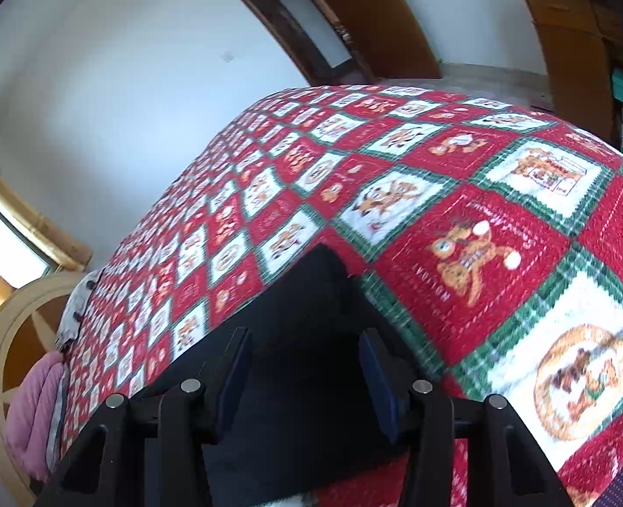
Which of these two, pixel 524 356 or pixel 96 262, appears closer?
pixel 524 356

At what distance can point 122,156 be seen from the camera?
1716 mm

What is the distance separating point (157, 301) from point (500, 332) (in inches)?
21.32

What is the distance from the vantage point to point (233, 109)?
1.91 meters

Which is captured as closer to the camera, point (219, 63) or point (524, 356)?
point (524, 356)

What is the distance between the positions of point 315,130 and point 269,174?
5.12 inches

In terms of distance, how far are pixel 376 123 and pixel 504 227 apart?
12.14 inches

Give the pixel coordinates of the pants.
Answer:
(301, 312)

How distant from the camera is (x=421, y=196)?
17.9 cm

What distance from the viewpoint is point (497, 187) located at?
13.5 cm

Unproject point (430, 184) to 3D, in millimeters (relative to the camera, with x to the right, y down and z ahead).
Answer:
(89, -52, 182)

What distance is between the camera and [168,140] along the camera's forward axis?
182.9cm

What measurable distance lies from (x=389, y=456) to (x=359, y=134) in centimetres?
38.4

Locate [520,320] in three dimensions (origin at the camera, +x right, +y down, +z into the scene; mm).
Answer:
(90, 27, 86)

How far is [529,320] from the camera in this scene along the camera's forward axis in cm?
8.3

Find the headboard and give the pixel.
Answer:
(0, 348)

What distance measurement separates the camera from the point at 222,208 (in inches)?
20.38

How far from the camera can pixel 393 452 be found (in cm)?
9.2

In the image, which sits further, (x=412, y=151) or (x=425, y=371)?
(x=412, y=151)
